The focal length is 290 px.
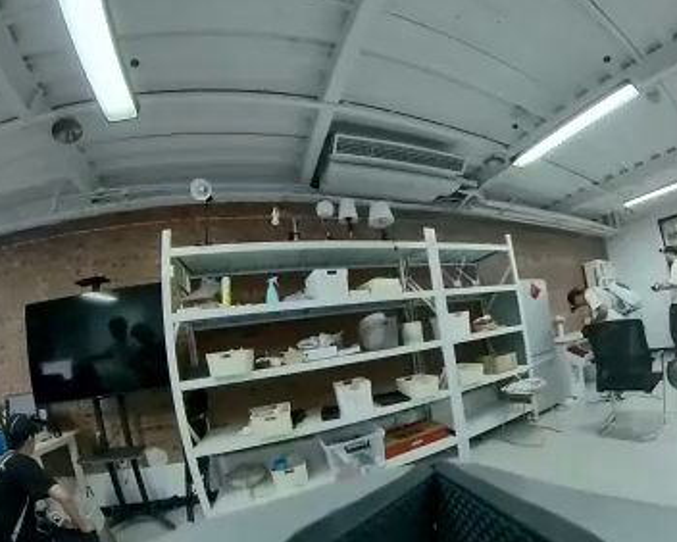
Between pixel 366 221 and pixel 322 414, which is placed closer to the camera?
pixel 322 414

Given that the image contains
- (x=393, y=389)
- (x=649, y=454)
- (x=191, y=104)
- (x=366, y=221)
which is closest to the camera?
(x=649, y=454)

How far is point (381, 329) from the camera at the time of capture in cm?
207.9

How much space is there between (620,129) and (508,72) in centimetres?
157.8

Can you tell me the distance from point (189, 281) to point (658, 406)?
4.36m

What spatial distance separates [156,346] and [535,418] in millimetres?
3236

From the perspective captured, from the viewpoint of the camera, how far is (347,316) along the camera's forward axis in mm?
2631

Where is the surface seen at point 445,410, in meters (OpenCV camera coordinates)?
(0.986, 1.349, 2.455)

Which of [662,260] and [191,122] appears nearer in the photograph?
[191,122]

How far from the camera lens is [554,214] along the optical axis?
10.489ft

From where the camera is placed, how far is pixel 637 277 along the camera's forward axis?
360.4 centimetres

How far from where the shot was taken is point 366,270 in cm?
280.4

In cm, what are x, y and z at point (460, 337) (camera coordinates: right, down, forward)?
(101.2, 54.8, 224.2)

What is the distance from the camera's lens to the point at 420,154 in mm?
2404

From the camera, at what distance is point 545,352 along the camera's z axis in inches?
93.76

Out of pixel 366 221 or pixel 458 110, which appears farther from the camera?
pixel 366 221

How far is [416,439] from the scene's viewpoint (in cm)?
194.3

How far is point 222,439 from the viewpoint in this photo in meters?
1.78

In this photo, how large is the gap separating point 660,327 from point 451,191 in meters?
4.89

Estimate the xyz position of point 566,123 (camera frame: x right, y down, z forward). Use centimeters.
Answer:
(159.6, -120.8, 167.9)

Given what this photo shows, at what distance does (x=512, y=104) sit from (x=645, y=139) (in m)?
1.83

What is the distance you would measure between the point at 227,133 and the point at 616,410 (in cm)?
428.7

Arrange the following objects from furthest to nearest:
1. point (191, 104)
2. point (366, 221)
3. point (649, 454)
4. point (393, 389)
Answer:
point (366, 221) → point (393, 389) → point (191, 104) → point (649, 454)
